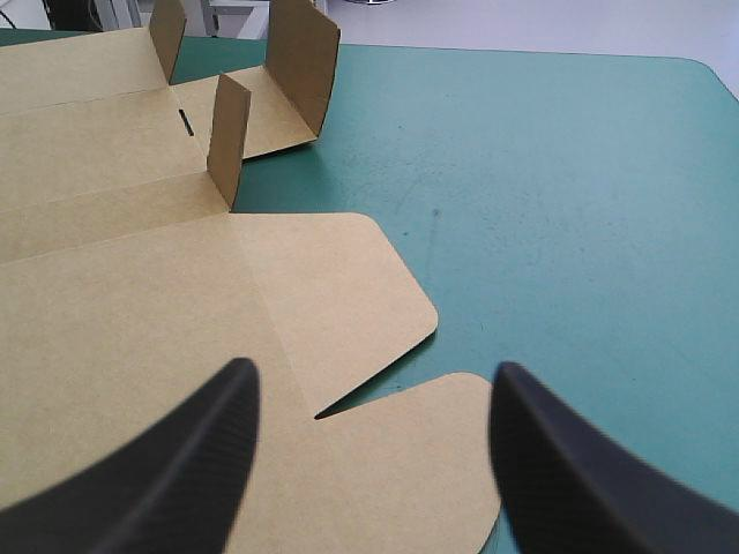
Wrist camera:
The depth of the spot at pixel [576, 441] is 9 centimetres.
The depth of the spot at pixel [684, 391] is 32 centimetres.
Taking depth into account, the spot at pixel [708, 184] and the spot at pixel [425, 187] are 24 centimetres apart.
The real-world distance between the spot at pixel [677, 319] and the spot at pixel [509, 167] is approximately 19 centimetres.
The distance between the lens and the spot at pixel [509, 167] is 50 centimetres.
